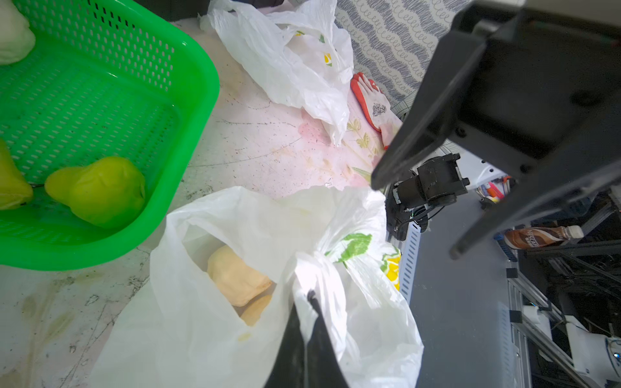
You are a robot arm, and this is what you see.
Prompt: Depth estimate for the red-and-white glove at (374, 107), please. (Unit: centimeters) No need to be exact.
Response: Maybe 58 centimeters.

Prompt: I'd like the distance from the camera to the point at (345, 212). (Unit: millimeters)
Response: I'd estimate 136 millimeters.

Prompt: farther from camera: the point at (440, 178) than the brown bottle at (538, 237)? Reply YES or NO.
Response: NO

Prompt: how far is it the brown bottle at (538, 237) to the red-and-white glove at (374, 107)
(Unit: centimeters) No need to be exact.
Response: Straight line: 64 centimeters.

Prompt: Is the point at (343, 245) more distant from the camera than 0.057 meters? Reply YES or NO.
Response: YES

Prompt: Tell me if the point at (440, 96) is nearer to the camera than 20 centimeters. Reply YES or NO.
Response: YES

